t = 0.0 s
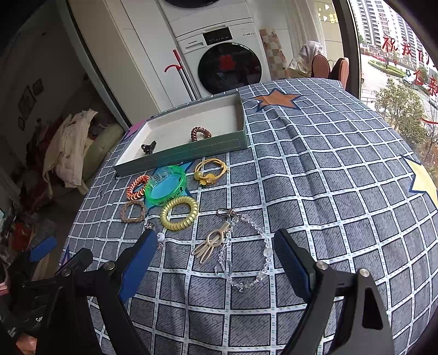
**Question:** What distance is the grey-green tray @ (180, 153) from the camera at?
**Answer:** 28.6 centimetres

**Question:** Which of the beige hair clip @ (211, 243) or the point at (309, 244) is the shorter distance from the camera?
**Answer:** the point at (309, 244)

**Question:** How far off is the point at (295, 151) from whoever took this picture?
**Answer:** 23.0 centimetres

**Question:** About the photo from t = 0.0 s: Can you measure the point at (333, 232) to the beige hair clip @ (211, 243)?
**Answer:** 13.5 centimetres

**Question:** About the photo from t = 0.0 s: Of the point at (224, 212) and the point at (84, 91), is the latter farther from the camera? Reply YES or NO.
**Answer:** YES

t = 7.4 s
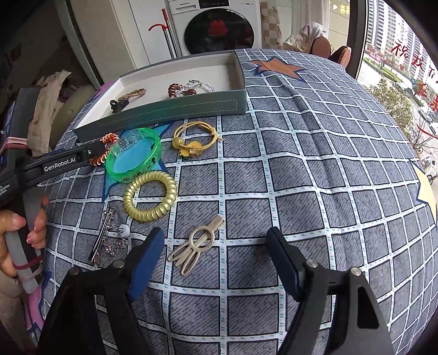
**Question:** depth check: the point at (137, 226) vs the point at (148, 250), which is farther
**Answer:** the point at (137, 226)

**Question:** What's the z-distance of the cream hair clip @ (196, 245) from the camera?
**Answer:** 12.5 centimetres

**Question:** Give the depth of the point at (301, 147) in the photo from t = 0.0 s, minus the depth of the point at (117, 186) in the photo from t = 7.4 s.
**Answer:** 6.2 centimetres

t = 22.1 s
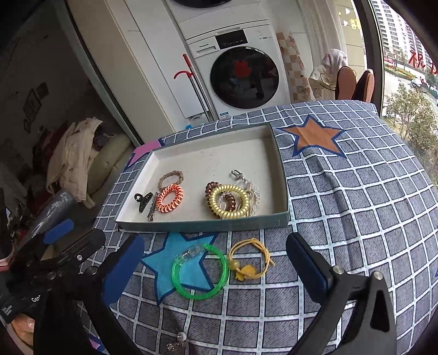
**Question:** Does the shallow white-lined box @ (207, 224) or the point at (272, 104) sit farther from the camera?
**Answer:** the point at (272, 104)

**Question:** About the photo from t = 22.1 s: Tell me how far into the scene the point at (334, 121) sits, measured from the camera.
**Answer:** 29.2 centimetres

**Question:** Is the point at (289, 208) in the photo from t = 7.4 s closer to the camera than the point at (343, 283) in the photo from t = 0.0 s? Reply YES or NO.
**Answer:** NO

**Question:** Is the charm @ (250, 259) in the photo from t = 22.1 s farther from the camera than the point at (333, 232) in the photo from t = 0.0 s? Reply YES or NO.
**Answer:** YES

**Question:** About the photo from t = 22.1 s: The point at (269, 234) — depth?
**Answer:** 19.8 centimetres

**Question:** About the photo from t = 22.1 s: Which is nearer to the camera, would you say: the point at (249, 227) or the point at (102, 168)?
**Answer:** the point at (249, 227)

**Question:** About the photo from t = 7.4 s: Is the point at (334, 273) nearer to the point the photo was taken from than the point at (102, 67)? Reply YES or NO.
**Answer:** YES

